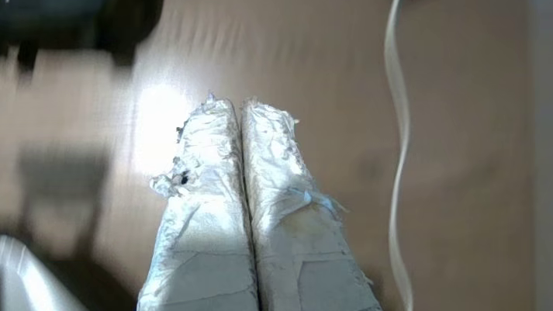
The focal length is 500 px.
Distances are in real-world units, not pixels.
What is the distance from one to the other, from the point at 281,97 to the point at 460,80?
266 millimetres

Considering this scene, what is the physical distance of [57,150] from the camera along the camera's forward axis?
730 millimetres

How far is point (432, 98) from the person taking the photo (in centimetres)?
78.3

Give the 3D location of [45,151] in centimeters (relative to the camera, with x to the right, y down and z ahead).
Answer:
(-36.1, -0.6, 72.8)

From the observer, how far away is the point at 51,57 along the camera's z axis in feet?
2.43

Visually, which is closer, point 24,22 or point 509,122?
point 24,22

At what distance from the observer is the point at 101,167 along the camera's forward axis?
28.99 inches

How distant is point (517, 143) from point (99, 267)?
64.6 cm

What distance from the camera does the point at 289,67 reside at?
2.535 feet

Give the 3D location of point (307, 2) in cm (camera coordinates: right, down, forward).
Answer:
(4.5, -23.7, 78.4)

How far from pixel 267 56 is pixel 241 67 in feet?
0.14

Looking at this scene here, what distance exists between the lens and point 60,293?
48.6cm

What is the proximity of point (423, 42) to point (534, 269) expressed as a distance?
363 millimetres

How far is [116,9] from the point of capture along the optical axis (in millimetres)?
625

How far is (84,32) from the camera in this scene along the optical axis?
0.64m

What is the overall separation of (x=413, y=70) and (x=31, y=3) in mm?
554

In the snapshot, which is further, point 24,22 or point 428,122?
point 428,122

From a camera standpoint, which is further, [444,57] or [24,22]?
[444,57]

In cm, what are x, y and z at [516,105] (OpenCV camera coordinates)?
(34.6, -7.3, 79.0)

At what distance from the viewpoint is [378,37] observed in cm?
78.6

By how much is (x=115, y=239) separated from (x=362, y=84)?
443 millimetres
